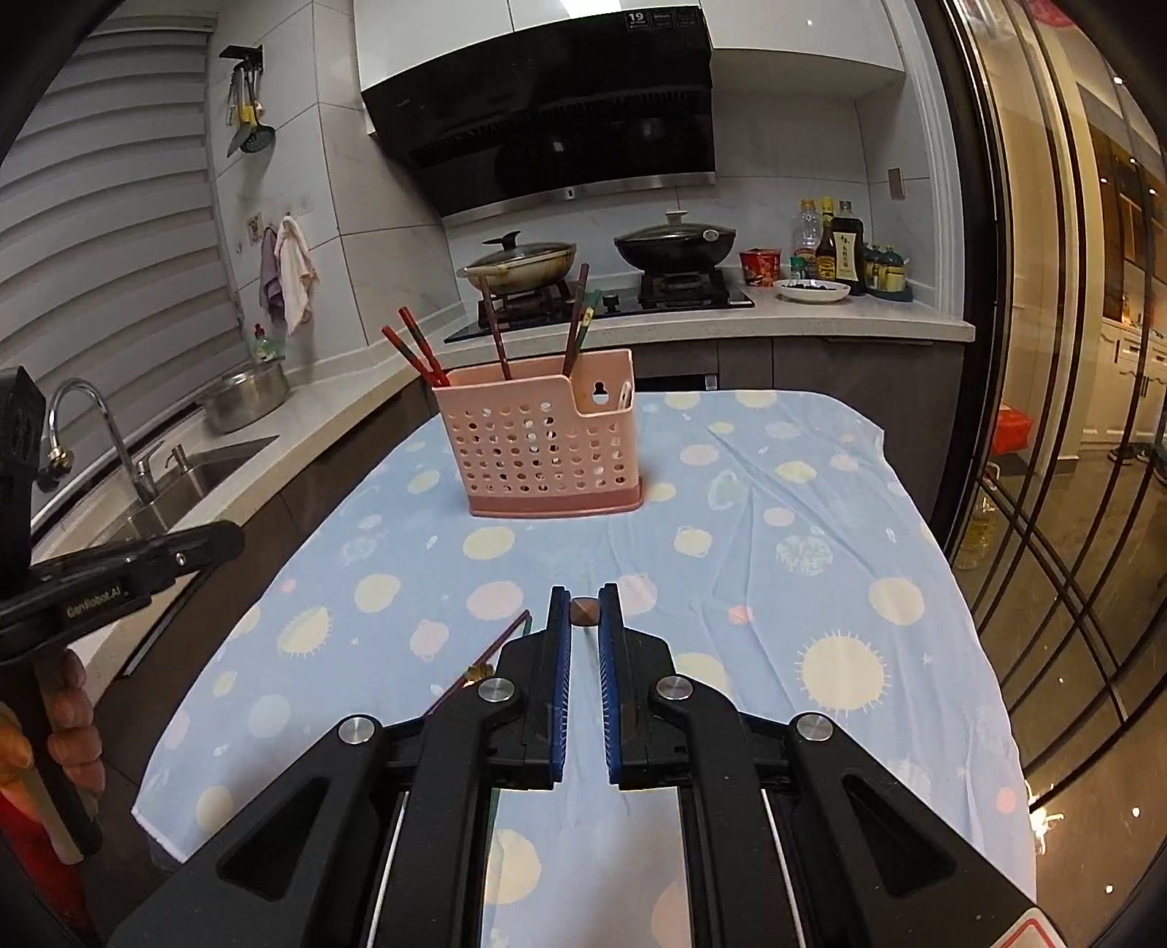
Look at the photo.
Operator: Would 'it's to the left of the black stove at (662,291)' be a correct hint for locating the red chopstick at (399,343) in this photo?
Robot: Yes.
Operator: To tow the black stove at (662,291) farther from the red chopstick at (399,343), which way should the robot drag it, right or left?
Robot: Right.
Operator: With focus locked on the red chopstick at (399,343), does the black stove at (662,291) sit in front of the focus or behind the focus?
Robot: Behind the focus.
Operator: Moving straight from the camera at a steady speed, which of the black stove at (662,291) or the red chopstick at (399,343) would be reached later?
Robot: The black stove.
